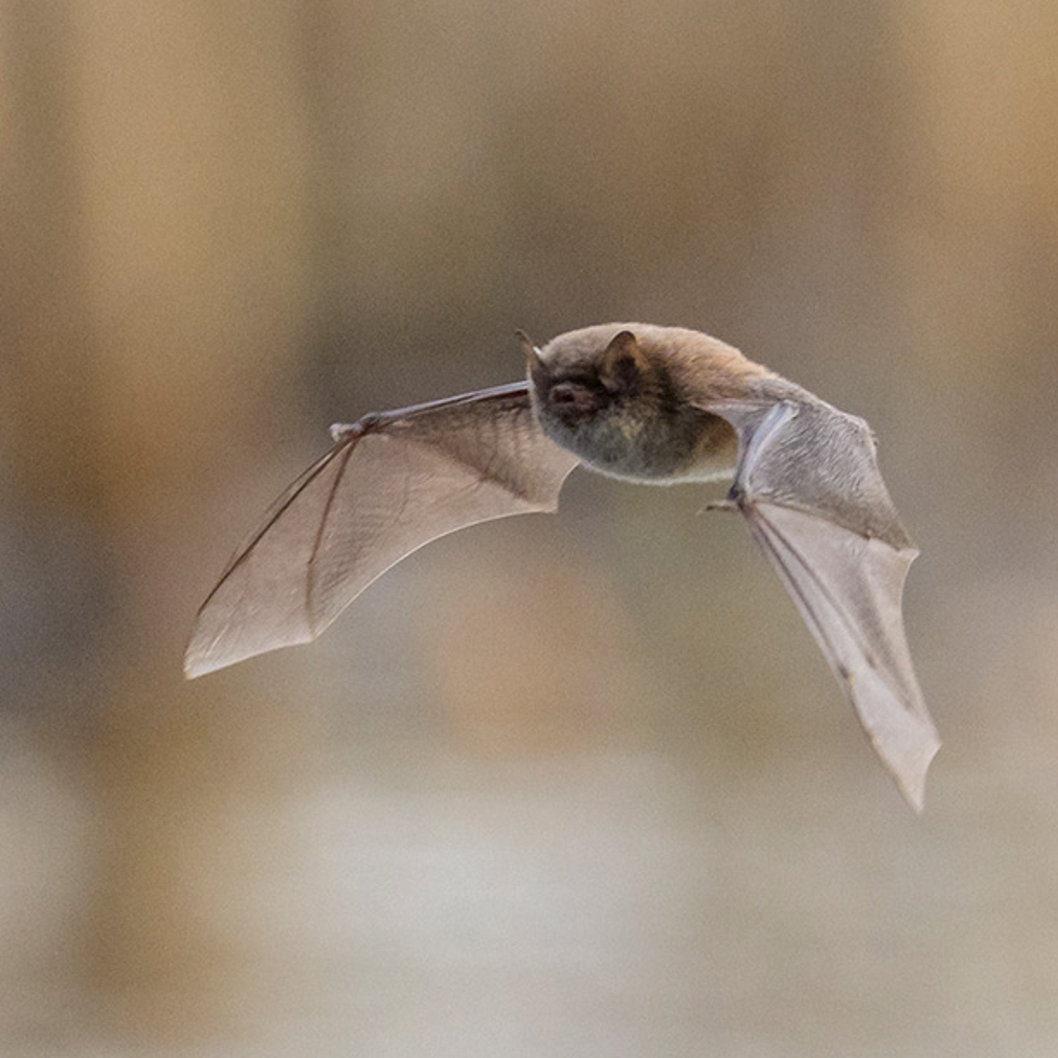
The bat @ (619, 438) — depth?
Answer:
around 43.4 centimetres
